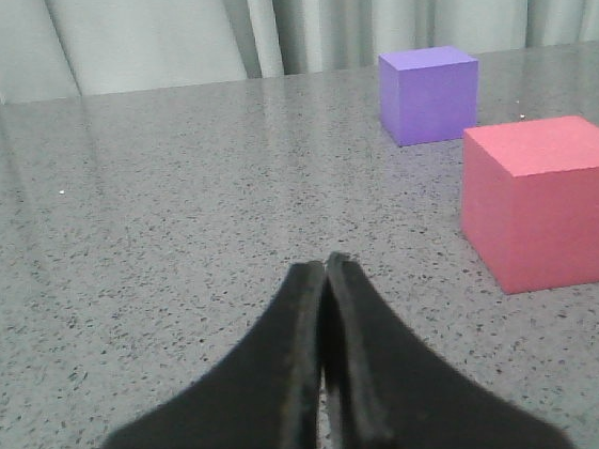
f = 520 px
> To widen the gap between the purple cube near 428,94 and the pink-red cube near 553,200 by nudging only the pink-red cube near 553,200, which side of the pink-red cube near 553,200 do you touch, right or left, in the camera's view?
left
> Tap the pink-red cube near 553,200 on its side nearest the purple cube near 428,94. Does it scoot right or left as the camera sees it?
right
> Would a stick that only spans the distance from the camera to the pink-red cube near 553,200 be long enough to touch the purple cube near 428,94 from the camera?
no
